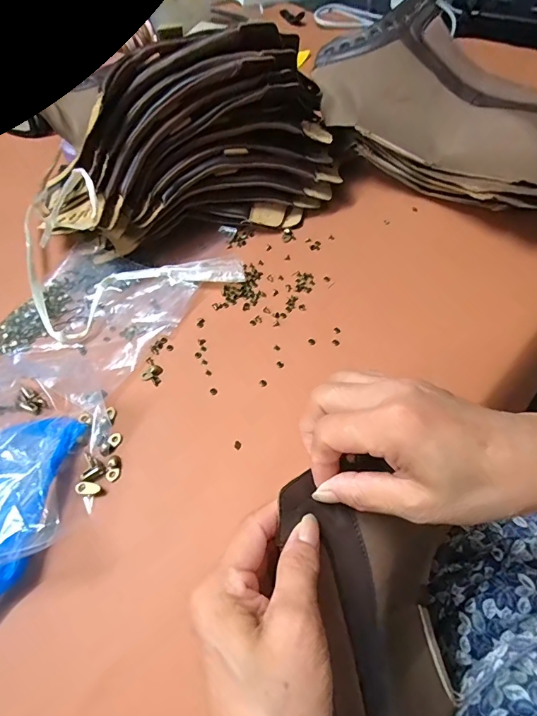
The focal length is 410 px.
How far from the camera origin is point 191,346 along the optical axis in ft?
1.146

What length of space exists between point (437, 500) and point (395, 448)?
0.103 ft

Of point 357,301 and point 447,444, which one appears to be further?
point 357,301

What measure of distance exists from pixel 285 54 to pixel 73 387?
13.04 inches

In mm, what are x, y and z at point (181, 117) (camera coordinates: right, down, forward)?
(-76, -209, 355)

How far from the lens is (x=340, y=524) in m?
0.235

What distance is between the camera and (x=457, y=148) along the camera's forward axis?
39.7 cm

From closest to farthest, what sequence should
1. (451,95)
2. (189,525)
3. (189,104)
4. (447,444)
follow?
(447,444), (189,525), (189,104), (451,95)

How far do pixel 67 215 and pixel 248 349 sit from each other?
24.5cm

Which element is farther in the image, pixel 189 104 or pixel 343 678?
pixel 189 104

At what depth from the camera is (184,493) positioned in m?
0.287

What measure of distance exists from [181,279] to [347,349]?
0.167m

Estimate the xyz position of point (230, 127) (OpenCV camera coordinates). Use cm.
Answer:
(-3.5, -21.1, 37.4)

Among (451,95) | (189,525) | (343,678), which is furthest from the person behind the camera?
(451,95)

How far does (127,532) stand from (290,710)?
15.9 cm

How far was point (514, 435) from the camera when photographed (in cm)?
19.1

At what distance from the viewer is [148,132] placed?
0.351 meters

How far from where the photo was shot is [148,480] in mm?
290

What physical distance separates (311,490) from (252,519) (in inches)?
1.52

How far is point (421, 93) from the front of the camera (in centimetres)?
39.9

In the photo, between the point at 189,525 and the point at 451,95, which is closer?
the point at 189,525

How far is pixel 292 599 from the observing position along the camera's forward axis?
18.0cm

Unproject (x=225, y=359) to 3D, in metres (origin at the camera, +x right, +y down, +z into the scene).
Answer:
(-0.035, 0.001, 0.336)
